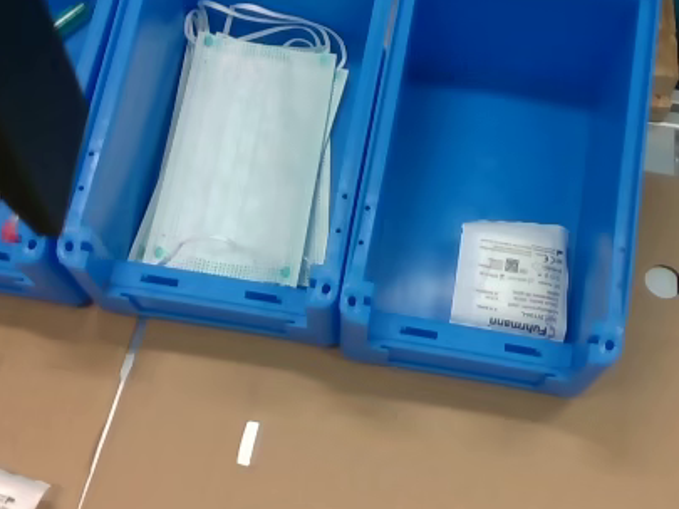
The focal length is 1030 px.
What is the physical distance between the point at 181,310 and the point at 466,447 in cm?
18.7

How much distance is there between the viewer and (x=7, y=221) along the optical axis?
662 mm

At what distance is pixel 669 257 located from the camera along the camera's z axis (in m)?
0.68

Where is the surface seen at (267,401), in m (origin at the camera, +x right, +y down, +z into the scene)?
(-0.043, 0.088, 0.627)

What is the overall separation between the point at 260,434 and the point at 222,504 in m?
0.05

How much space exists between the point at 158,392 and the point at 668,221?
1.158 ft

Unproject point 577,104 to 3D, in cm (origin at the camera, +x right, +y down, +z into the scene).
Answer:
(16.4, -10.4, 70.4)

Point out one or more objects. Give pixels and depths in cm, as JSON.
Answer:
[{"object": "bin", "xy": [522, 148], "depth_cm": 69.5}]

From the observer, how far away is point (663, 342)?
650mm

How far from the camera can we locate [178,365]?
638 mm

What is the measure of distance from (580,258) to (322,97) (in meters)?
0.20

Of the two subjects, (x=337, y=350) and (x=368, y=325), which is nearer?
(x=368, y=325)

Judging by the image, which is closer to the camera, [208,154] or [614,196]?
[614,196]

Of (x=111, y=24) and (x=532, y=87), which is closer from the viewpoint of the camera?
(x=111, y=24)

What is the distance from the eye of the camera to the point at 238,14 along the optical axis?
69.3 centimetres

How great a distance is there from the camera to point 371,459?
2.002 feet

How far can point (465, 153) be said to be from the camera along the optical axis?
69.3 centimetres

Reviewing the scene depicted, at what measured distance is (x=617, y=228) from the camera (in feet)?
1.79
